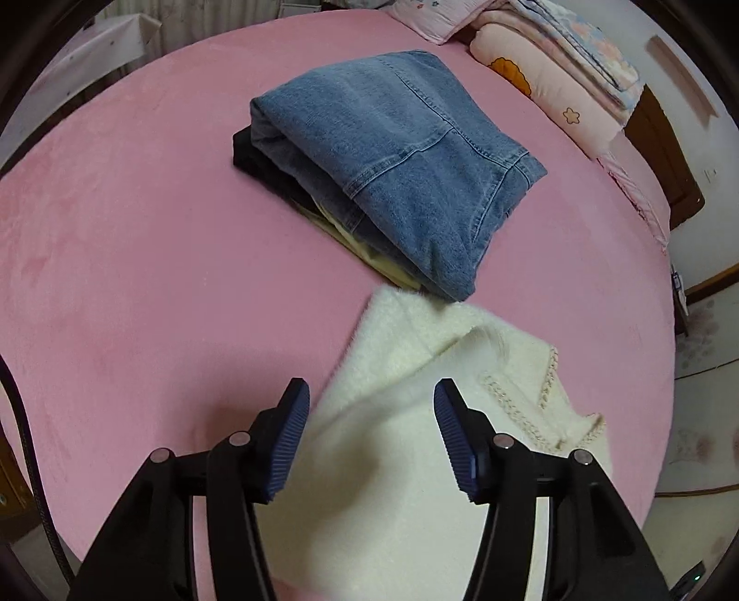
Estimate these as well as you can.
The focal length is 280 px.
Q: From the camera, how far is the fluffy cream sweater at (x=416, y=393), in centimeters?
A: ~23.0 centimetres
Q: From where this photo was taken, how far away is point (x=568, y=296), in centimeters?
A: ~37.1 centimetres
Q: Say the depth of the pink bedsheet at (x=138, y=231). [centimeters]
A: ~21.4 centimetres
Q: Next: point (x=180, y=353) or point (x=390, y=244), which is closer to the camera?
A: point (x=180, y=353)
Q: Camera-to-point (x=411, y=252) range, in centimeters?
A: ~24.0 centimetres
